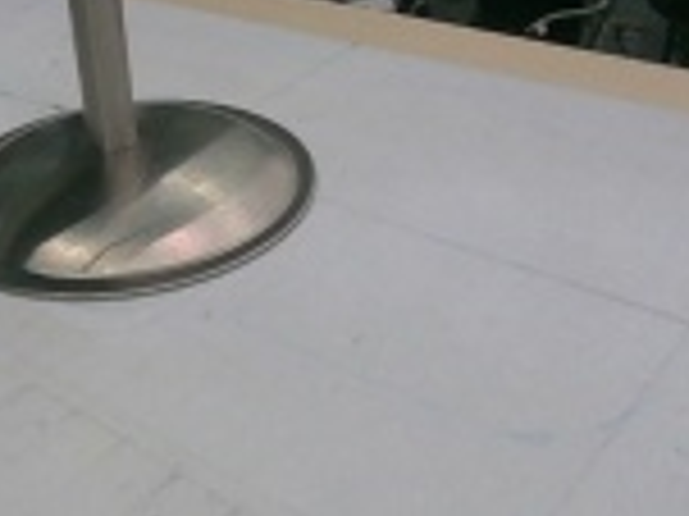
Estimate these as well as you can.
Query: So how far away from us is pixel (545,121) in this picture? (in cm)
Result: 41.5 cm
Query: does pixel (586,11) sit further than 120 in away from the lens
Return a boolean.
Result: false
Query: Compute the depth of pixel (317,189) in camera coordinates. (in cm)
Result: 37.1 cm
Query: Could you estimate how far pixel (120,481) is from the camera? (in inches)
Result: 9.6 in
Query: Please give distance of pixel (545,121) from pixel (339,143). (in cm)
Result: 8.2 cm
